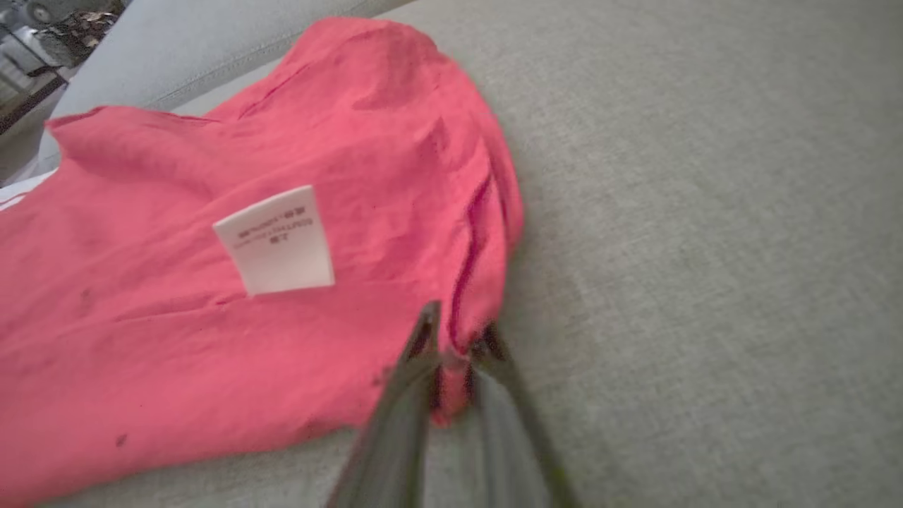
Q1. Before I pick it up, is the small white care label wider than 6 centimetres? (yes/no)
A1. No.

